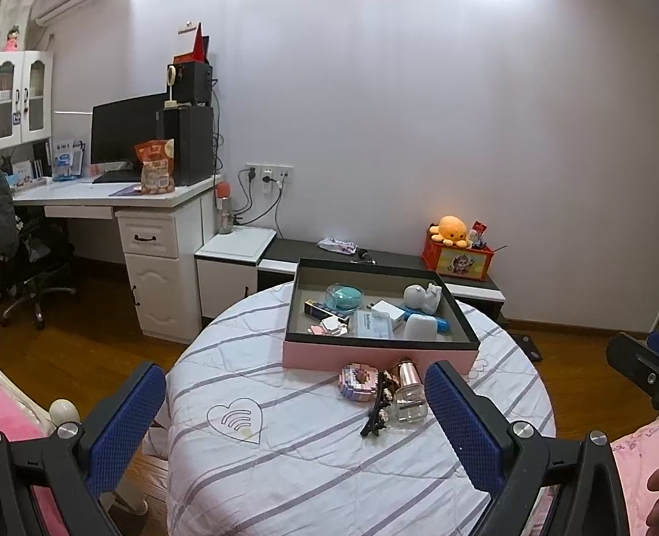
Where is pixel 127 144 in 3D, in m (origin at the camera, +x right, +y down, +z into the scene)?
(-1.053, -0.674, 1.318)

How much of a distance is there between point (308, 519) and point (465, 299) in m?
1.30

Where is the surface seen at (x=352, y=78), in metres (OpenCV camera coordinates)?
(0.137, -0.916, 1.316)

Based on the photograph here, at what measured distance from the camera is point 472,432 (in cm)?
7.4

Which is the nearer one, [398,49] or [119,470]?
[119,470]

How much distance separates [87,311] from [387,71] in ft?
6.89

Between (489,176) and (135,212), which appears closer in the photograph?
(135,212)

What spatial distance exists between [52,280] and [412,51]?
8.239 feet

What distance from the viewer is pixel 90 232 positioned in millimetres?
1746

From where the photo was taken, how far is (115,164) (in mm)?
1473

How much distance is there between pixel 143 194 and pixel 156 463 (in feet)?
3.45

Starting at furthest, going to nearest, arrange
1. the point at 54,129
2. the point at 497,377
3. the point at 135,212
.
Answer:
the point at 54,129 → the point at 135,212 → the point at 497,377

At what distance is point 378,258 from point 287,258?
0.45 meters

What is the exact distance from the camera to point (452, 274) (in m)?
1.47

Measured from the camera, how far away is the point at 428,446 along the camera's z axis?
0.31 meters

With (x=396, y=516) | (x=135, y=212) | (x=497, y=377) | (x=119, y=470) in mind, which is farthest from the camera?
(x=135, y=212)

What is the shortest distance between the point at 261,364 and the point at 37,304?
1785 millimetres

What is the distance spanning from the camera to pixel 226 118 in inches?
56.04

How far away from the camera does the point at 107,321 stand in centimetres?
139.9

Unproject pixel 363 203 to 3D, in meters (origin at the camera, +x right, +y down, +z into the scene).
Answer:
(0.178, -0.331, 1.580)

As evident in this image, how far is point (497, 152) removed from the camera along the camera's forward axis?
1.41 m

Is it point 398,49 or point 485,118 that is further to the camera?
point 485,118

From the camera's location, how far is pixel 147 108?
1.25 meters
